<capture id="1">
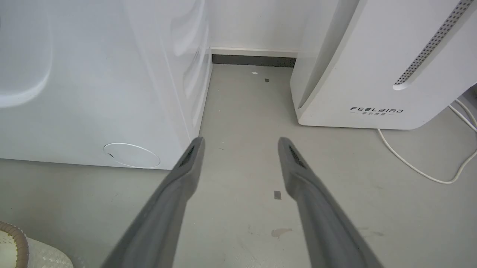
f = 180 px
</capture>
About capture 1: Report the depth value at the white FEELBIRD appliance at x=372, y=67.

Maybe 37.4 cm.

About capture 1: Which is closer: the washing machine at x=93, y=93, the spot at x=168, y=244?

The spot at x=168, y=244.

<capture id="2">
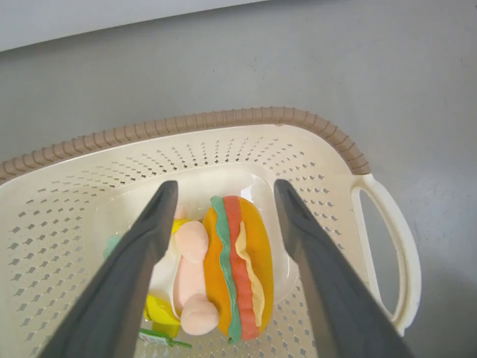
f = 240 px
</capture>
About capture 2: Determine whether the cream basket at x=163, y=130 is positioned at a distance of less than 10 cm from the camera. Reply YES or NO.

NO

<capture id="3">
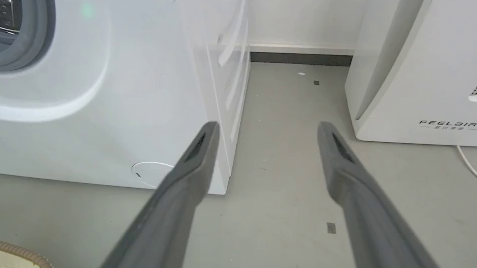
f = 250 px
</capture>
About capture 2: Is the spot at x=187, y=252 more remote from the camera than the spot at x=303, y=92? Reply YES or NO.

NO

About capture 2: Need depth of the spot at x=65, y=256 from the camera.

The spot at x=65, y=256 sits about 24.8 cm away.

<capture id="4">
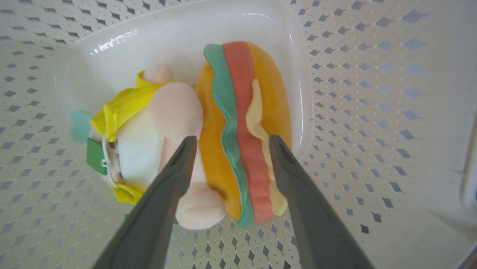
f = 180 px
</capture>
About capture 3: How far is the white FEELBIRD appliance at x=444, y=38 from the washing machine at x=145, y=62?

Around 43.1 cm, point to point.

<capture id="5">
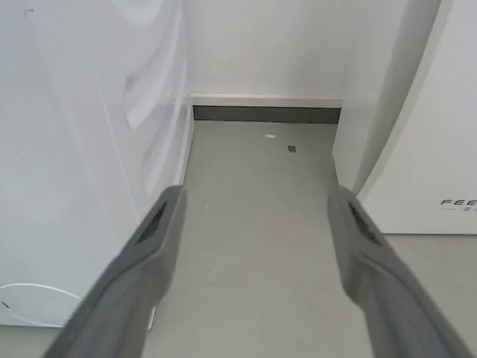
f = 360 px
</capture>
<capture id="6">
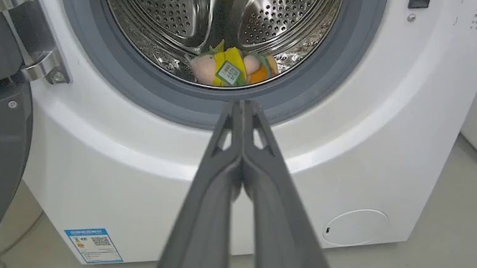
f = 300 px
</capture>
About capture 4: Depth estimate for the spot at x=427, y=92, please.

9.1 cm or so.

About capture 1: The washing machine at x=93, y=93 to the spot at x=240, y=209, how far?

They're about 35.7 cm apart.

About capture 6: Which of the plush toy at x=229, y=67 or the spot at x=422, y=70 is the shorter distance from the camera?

The spot at x=422, y=70 is in front.

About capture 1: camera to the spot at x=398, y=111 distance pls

About 48.2 cm.

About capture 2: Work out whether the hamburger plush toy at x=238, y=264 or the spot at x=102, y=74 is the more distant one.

It would be the spot at x=102, y=74.

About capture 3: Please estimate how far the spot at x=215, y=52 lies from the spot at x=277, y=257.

About 37.9 cm, straight-line.

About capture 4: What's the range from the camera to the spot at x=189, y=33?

Approximately 16.9 cm.

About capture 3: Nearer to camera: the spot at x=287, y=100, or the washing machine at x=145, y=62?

That's the washing machine at x=145, y=62.

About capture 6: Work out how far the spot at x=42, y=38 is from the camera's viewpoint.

Looks like 32.0 cm.

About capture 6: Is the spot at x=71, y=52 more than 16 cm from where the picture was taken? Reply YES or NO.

YES

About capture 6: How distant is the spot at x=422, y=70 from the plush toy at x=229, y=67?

roughly 29.1 cm

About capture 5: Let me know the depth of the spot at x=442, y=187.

Looks like 49.0 cm.

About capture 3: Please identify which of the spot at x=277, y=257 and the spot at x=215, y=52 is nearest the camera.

The spot at x=215, y=52, it seems.

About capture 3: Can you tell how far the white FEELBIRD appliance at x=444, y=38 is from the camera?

It's about 33.7 cm away.

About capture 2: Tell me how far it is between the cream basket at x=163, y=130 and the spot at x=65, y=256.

That's roughly 18.9 cm.

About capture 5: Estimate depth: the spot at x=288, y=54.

Around 73.6 cm.

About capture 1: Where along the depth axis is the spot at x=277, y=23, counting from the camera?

Depth: 64.9 cm.

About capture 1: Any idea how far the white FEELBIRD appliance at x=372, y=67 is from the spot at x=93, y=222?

68.7 cm

